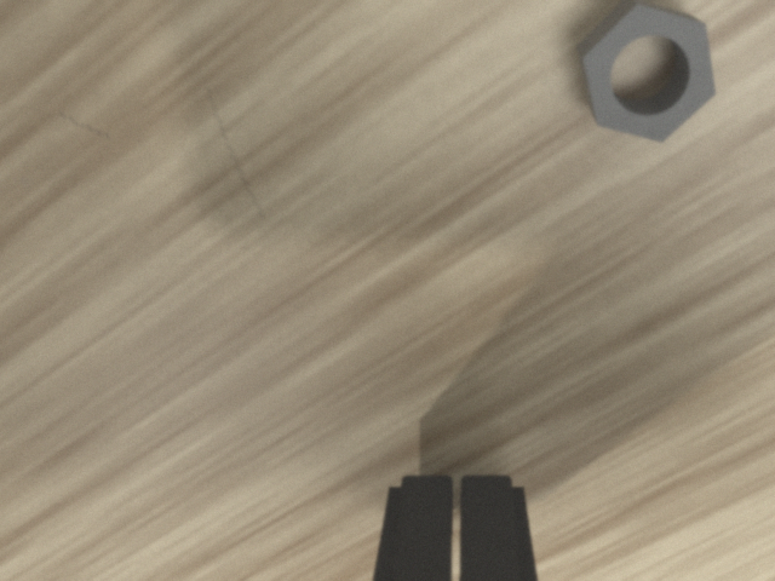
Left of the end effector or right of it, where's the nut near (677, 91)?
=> Right.
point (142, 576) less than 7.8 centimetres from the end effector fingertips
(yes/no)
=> Yes.
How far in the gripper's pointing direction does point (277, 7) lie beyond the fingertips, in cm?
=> 1 centimetre.
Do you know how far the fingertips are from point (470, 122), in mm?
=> 55 millimetres.
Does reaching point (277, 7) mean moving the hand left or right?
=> Left.
